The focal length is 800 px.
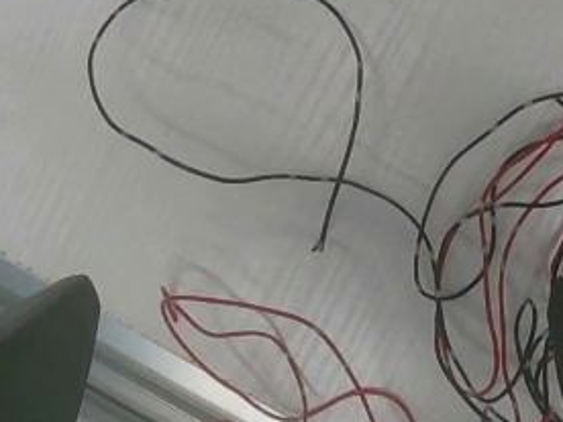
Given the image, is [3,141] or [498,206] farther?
[3,141]

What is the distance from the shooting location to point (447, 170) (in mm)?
260

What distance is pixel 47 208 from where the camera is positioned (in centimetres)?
29.4

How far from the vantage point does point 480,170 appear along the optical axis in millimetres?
261

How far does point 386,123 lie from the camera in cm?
26.6

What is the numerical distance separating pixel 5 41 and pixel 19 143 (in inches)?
1.45

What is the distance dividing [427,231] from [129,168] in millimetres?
107

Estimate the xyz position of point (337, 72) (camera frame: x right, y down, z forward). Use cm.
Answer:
(1.9, -4.7, 26.7)

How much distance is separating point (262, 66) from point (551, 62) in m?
0.096

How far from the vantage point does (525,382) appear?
26.6 centimetres

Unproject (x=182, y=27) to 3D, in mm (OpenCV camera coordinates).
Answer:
(-34, -63, 276)

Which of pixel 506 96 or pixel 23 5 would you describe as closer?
pixel 506 96

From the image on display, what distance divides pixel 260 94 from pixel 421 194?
0.212 feet

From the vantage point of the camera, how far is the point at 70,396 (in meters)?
0.140

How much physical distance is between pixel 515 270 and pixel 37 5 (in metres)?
0.190

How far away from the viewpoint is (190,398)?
29.3 cm

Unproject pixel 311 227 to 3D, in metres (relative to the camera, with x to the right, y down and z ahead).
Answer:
(0.011, 0.006, 0.275)

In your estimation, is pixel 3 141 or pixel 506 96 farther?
pixel 3 141

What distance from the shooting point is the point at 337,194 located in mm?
271

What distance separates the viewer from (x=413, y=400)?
274 millimetres
